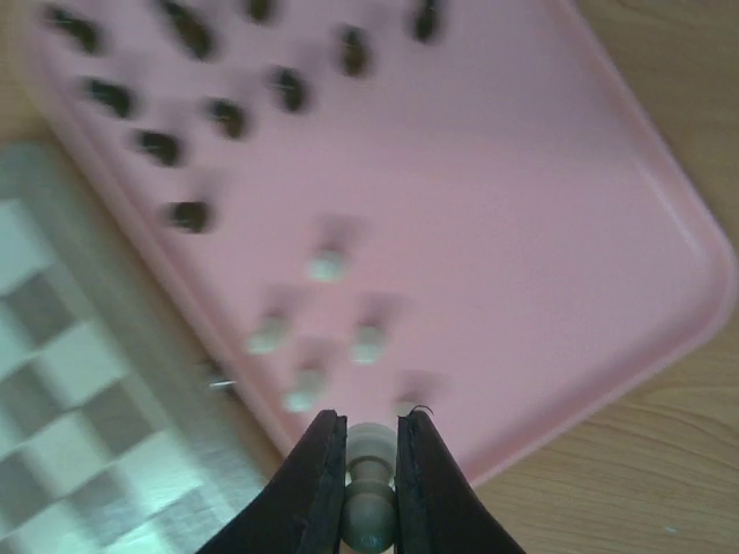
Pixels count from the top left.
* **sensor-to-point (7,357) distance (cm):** 20.5
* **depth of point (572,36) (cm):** 20.5
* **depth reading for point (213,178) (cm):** 21.9
